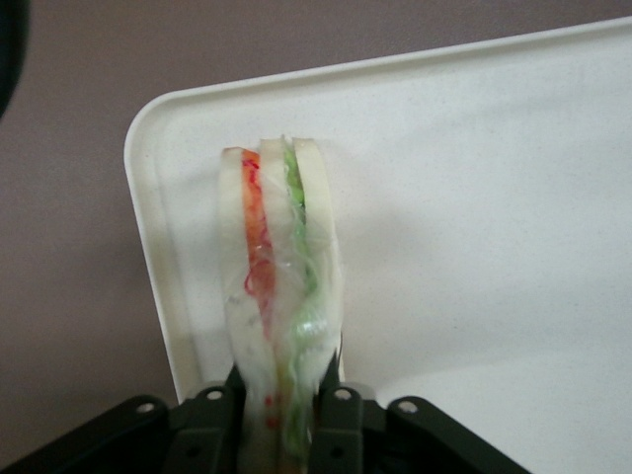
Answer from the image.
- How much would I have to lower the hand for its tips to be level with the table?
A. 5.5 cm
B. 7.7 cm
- A
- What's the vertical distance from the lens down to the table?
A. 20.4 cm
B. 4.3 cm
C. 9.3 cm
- A
